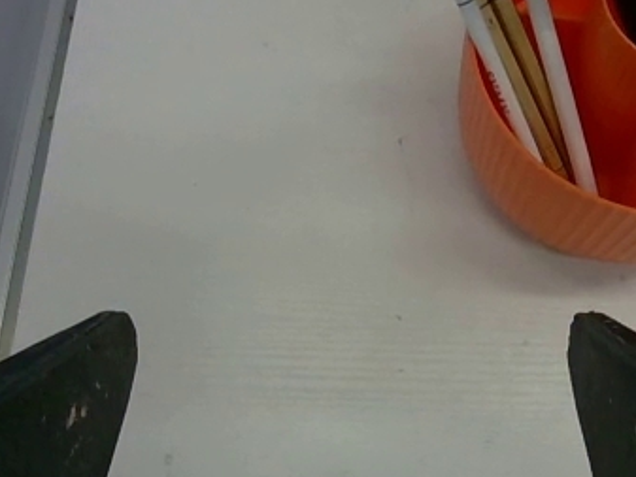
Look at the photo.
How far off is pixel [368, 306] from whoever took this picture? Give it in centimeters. 34.3 cm
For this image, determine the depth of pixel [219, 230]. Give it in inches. 14.3 in
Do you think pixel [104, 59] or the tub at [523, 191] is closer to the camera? the tub at [523, 191]
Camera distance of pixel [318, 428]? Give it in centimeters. 33.0 cm
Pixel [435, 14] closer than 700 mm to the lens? yes
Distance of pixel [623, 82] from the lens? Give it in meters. 0.254 m
